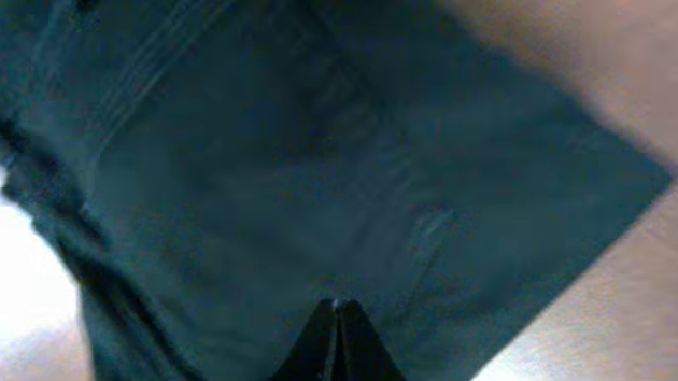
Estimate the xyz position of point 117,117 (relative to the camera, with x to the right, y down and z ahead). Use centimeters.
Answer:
(-13.7, -4.5, 21.4)

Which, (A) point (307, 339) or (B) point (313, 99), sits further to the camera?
(B) point (313, 99)

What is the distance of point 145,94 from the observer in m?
0.210

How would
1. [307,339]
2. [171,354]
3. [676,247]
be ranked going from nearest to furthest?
[307,339], [676,247], [171,354]

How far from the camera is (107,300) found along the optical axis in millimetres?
231

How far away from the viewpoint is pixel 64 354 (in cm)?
25.1

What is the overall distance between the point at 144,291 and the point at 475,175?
215mm

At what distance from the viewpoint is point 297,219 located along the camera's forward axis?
0.677 feet

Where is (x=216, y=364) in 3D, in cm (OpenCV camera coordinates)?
(-7.7, 11.0, 21.9)

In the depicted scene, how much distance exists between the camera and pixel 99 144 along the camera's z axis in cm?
21.9

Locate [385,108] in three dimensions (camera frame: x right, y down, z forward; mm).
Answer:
(26, -46, 197)

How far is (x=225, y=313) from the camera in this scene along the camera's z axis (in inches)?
8.47

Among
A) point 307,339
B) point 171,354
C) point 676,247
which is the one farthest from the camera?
point 171,354

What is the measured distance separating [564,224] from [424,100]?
104 millimetres

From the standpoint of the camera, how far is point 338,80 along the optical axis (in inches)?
7.84

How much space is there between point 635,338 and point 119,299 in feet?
1.037

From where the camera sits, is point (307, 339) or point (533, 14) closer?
point (307, 339)

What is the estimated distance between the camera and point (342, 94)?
0.654 ft

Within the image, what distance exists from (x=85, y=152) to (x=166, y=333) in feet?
0.418

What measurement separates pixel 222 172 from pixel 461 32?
159 millimetres

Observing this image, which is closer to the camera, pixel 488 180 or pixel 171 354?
pixel 488 180

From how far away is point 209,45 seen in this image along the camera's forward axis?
0.669 feet

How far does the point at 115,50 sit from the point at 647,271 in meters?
0.337
